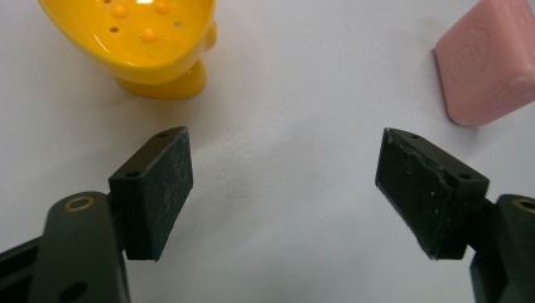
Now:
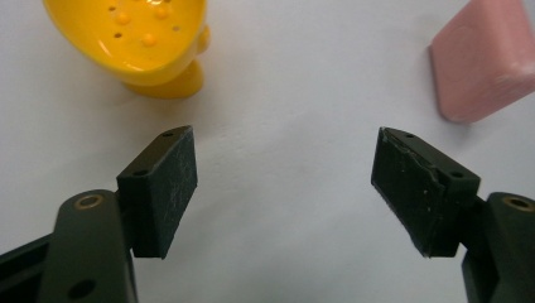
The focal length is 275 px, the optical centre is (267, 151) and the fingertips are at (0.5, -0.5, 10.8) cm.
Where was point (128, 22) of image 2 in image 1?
[125, 15]
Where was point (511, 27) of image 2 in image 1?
[523, 29]
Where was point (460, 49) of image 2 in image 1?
[469, 52]
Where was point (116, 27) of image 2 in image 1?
[112, 20]
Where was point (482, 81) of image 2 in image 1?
[495, 84]
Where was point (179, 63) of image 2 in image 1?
[184, 61]
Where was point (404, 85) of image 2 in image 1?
[410, 87]
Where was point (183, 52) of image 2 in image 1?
[192, 47]
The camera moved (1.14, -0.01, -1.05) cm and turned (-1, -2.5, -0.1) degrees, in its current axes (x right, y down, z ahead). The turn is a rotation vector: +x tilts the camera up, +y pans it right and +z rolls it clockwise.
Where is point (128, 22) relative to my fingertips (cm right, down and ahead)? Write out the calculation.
Match in image 1: (125, 15)
Lens distortion: small
Without the rotation = (125, 15) rotated by (1, 2.5, 0.1) degrees = (139, 12)
Parallax in x = 139 - 128 = 11 px
Pixels from centre = 139 - 267 = -128 px
Depth = (focal length * move right - pixels from centre * move ahead) / parallax = (275 * 1.14 - (-128) * (-1.05)) / 11 = (313.5 - 134.4) / 11 = 179.1 / 11 = 16.3 cm
Right of the camera ≈ -8.3 cm
Down from the camera ≈ -7.8 cm
From the fingertips = (right, down, depth) - fingertips = (-8.3, -7.8, 16.3) - (0.5, -0.5, 10.8) = (-8.8, -7.3, 5.5) cm
Is that point where the fingertips would close? no
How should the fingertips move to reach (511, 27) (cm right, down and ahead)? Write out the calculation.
Match in image 1: (523, 29)
Lens distortion: small
Without the rotation = (523, 29) rotated by (1, 2.5, 0.1) degrees = (549, 18)
Parallax in x = 549 - 511 = 38 px
Pixels from centre = 549 - 267 = 282 px
Depth = (focal length * move right - pixels from centre * move ahead) / parallax = (275 * 1.14 - 282 * (-1.05)) / 38 = (313.5 - (-296.1)) / 38 = 609.6 / 38 = 16.0 cm
Right of the camera ≈ 14.3 cm
Down from the camera ≈ -7.4 cm
From the fingertips = (right, down, depth) - fingertips = (14.3, -7.4, 16.0) - (0.5, -0.5, 10.8) = (13.8, -6.9, 5.2) cm
Is that point where the fingertips would close? no
